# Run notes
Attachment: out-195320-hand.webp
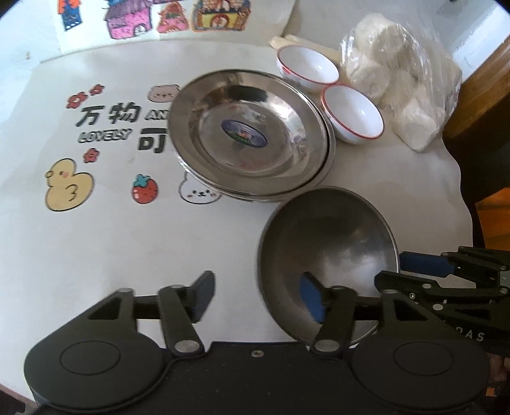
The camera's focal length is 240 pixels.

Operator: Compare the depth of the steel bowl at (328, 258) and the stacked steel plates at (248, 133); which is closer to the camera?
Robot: The steel bowl.
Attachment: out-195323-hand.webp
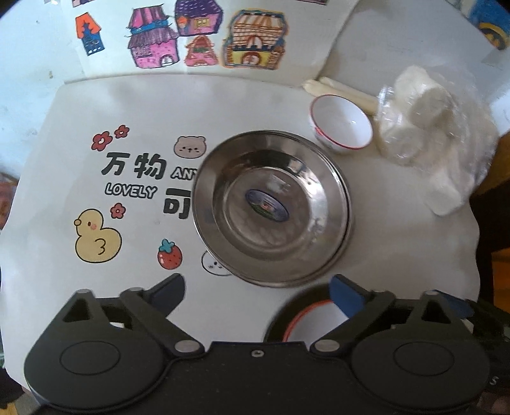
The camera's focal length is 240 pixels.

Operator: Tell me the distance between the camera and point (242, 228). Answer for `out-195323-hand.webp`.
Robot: 24 cm.
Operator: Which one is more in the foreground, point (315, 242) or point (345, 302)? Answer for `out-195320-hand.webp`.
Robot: Point (345, 302).
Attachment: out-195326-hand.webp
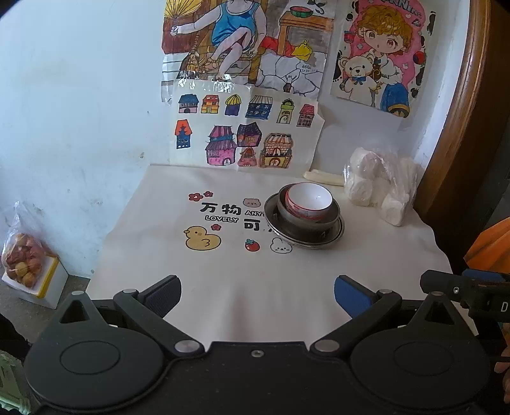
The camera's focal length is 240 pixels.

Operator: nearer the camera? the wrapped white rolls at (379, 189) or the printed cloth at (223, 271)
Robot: The printed cloth.
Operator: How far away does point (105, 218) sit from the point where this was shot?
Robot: 71 cm.
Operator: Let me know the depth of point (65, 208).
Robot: 67 cm.
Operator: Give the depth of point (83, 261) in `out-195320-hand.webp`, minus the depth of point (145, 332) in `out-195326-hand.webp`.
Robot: 11 cm.
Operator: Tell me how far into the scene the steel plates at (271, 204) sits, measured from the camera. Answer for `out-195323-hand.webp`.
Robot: 25 cm.
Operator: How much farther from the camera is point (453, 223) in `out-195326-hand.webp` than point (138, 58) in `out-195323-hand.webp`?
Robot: 29 cm.
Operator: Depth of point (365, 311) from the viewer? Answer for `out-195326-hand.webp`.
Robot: 8 cm.
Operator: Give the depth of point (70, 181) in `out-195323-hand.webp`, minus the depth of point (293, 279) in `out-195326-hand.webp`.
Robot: -16 cm.
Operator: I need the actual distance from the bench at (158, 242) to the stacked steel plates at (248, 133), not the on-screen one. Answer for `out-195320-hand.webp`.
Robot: 14 cm.
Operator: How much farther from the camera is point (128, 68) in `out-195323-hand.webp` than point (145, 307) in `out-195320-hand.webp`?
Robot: 19 cm.
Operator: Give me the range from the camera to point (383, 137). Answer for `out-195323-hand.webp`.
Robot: 28 cm.
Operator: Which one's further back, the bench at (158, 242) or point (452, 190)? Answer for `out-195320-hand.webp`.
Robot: Point (452, 190).
